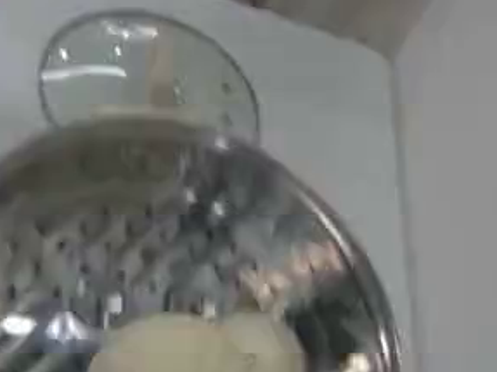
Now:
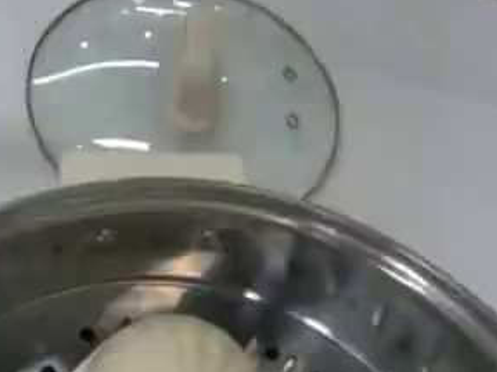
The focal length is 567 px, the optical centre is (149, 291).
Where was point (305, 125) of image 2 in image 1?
[234, 123]
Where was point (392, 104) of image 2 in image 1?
[295, 114]
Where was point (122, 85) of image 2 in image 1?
[106, 85]
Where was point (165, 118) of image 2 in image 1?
[137, 110]
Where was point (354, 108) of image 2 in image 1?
[269, 114]
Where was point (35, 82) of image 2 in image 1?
[43, 76]
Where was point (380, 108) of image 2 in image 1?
[287, 116]
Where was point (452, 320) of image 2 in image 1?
[298, 196]
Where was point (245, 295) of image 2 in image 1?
[194, 194]
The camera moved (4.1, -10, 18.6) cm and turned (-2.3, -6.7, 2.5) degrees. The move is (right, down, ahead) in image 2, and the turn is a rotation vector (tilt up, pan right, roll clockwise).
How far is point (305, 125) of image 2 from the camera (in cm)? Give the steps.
Same point in image 1: (234, 123)
Lens distortion: small
Without the rotation = (234, 123) rotated by (2.3, 6.7, -2.5) degrees = (297, 88)
Parallax in y = 88 − 125 = -37 px
Pixels from centre = 88 − 291 = -203 px
Depth = (focal length × move down − pixels from centre × move ahead) / parallax = (567 × (-10) − (-203) × 18.6) / (-37) = (-5670 − (-3775.8)) / (-37) = -1894.2 / (-37) = 51.2 cm
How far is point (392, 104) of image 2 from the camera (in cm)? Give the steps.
Same point in image 1: (295, 114)
Lens distortion: small
Without the rotation = (295, 114) rotated by (2.3, 6.7, -2.5) degrees = (362, 73)
Parallax in y = 73 − 104 = -31 px
Pixels from centre = 73 − 291 = -218 px
Depth = (focal length × move down − pixels from centre × move ahead) / parallax = (567 × (-10) − (-218) × 18.6) / (-31) = (-5670 − (-4054.8)) / (-31) = -1615.2 / (-31) = 52.1 cm
